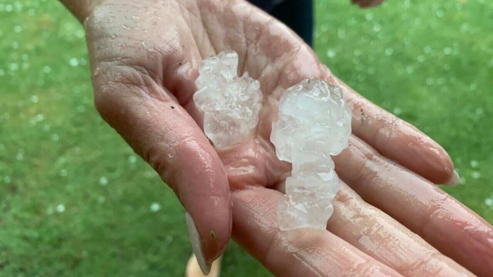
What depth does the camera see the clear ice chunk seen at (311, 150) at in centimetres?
22.9

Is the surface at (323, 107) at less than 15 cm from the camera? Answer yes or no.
no

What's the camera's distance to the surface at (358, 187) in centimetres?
24.5

